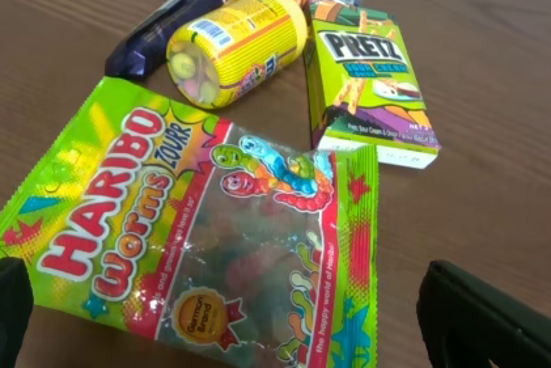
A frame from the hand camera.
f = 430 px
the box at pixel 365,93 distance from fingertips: 22.1 centimeters
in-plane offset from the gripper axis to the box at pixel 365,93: 9.6 centimeters right / 2.9 centimeters down
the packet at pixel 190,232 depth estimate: 20.7 centimeters
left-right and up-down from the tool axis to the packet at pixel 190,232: 1.5 centimeters left / 6.2 centimeters down
